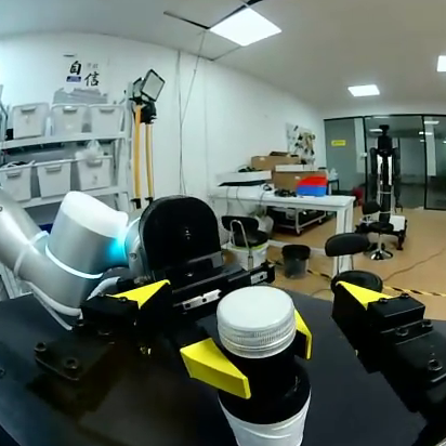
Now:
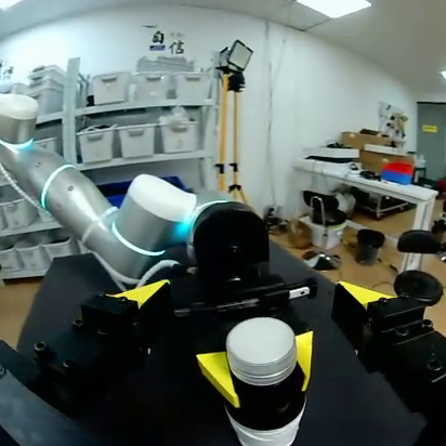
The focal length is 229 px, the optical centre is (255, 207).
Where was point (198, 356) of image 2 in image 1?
[183, 350]
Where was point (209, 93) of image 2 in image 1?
[122, 126]
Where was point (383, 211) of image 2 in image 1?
[302, 226]
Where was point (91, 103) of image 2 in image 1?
[10, 137]
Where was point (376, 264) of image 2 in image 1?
[306, 276]
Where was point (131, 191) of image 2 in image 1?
[64, 207]
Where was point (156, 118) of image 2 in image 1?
[72, 154]
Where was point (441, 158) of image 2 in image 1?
[352, 169]
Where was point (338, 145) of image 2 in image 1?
[249, 169]
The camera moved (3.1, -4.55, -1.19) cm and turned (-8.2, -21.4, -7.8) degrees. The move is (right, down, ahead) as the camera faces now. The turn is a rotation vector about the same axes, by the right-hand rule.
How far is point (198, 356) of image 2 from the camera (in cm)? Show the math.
In image 1: (183, 350)
Lens distortion: too large to triangulate
Depth ≈ 12.2 cm
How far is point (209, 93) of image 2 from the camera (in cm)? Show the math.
In image 1: (122, 126)
Lens distortion: too large to triangulate
Depth ≈ 165.9 cm
